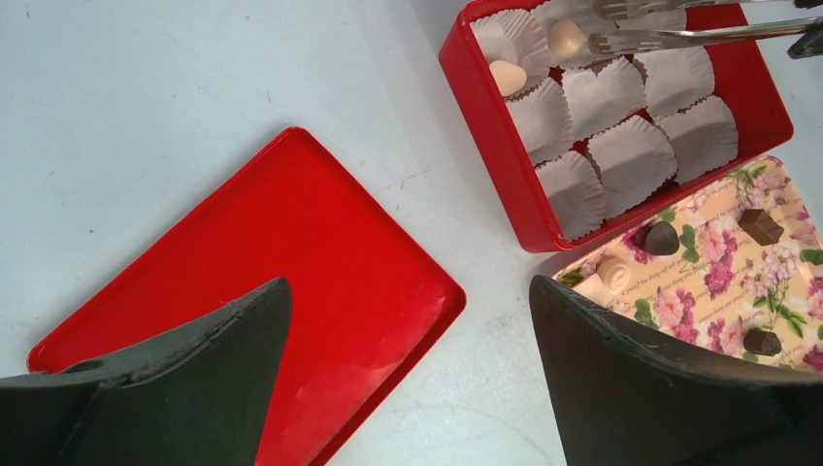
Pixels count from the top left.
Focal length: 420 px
**Question:** Which side of centre, left or right, is the only one the part of the floral tray at <733, 285> is absent from?
**Answer:** left

**Question:** Gust hitting the floral tray at <733, 285> on its centre-facing side: would it move left or right in the photo?
**Answer:** right

